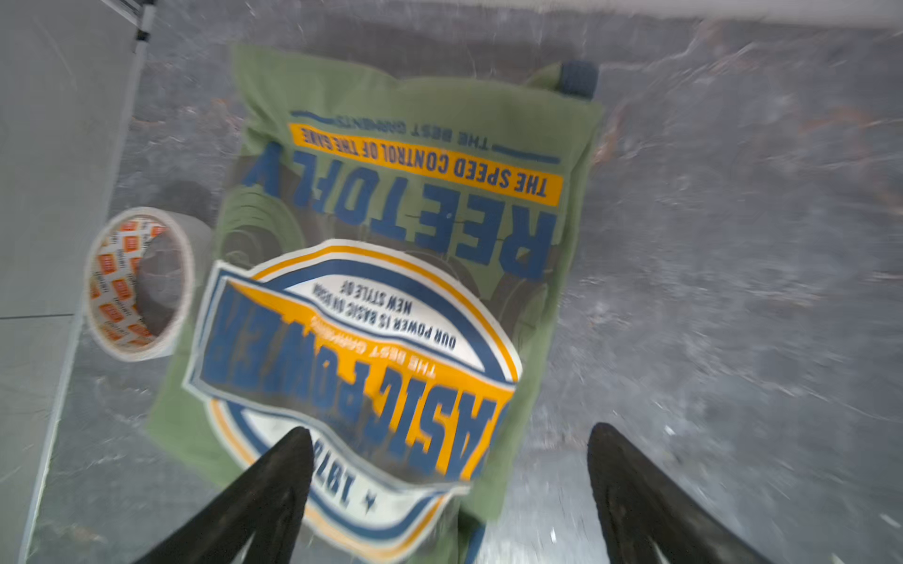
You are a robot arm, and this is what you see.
Tell me which is farther from the gripper's fingertips, the navy-yellow badge graphic at (346,341) or the green cloth at (349,175). Answer: the green cloth
Compared to the navy-yellow badge graphic at (346,341), does the tape roll at (123,337) lie to the left or the right in this wrist-camera image? Answer: left
Tell me whether the green cloth at (349,175) needs to go down or up in the image to reach the tape roll at (123,337). Answer: down
Will moving the gripper forward by 5 cm overshoot the tape roll at (123,337) at the fingertips? Answer: no
